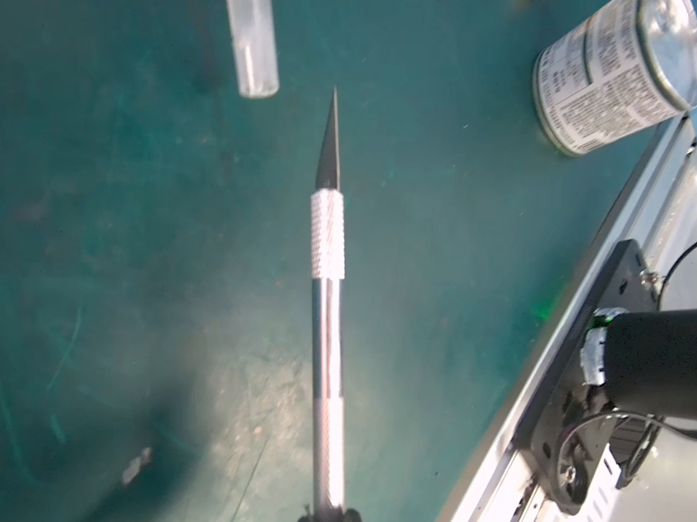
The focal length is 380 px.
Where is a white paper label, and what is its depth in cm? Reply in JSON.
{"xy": [602, 100], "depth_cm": 22.1}
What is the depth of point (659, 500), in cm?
30.9
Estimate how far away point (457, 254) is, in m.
0.205
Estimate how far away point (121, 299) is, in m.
0.123
